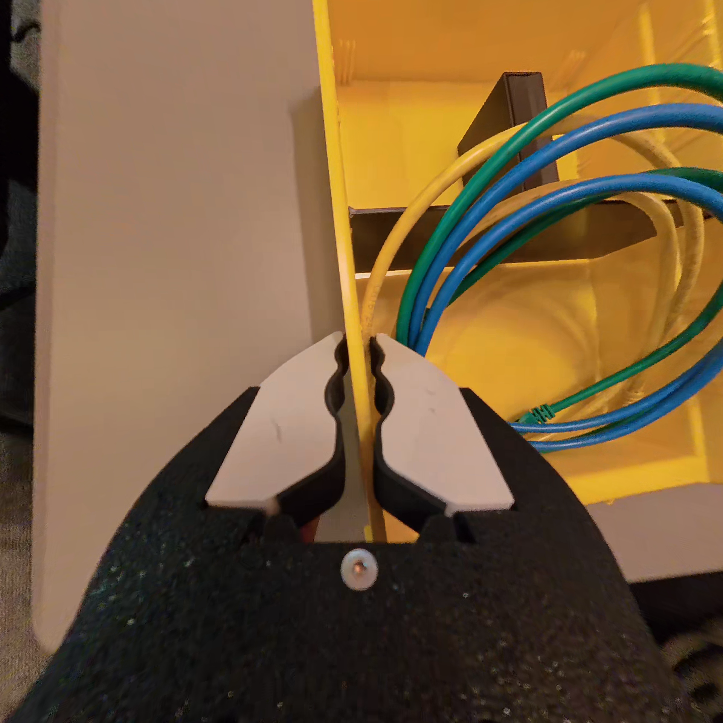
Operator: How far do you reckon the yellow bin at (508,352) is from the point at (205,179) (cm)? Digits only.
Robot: 22.8
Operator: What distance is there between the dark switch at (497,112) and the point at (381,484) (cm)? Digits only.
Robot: 20.9
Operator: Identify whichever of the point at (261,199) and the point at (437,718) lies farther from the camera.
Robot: point at (261,199)
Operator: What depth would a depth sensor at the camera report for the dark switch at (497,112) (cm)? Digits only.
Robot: 17.1
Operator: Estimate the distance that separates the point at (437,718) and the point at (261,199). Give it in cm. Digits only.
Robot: 22.9
